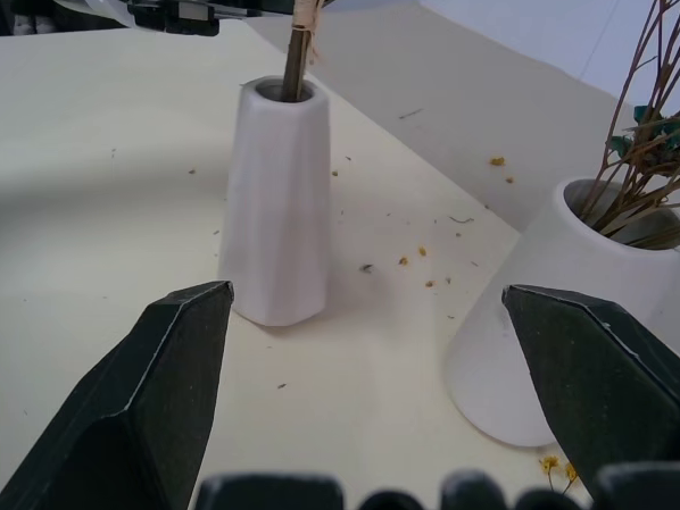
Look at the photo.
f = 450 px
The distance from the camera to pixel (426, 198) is 17.1 in.
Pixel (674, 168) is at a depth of 6.7 in.
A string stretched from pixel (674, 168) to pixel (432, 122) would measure 15.9 in.
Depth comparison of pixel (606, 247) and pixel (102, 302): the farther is pixel (102, 302).
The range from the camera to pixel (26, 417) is 9.2 in.
